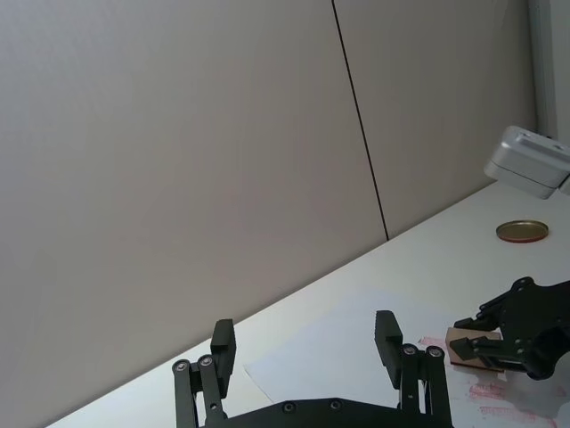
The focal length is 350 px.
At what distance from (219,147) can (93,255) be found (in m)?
0.207

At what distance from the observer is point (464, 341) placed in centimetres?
31.5

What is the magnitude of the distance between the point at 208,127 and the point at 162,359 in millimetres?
321

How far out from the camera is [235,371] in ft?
1.331

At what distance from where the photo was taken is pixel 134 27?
1.323ft

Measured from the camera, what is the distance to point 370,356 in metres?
0.379

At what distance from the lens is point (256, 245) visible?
1.710ft

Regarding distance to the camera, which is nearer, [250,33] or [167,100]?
[167,100]

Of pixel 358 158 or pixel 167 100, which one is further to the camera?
pixel 358 158

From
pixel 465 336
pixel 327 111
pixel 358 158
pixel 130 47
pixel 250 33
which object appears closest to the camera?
pixel 465 336

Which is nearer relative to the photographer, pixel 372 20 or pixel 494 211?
pixel 372 20

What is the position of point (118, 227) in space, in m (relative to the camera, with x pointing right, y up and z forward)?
(-0.204, -0.015, 0.429)

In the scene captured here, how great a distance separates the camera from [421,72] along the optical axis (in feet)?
2.045

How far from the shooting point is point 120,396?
0.424m

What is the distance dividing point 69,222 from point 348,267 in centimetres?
39.6

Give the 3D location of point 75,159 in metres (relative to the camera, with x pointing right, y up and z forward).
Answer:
(-0.238, 0.064, 0.396)

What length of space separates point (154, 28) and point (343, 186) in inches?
13.74

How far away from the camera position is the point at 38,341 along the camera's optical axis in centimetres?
40.6

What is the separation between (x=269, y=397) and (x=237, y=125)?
0.336 meters

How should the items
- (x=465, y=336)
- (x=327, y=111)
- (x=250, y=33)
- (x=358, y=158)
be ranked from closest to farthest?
(x=465, y=336) < (x=250, y=33) < (x=327, y=111) < (x=358, y=158)

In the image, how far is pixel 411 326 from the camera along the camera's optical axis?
1.316ft

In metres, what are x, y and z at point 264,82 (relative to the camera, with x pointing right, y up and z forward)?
(-0.027, 0.186, 0.489)

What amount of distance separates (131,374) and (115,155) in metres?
0.285
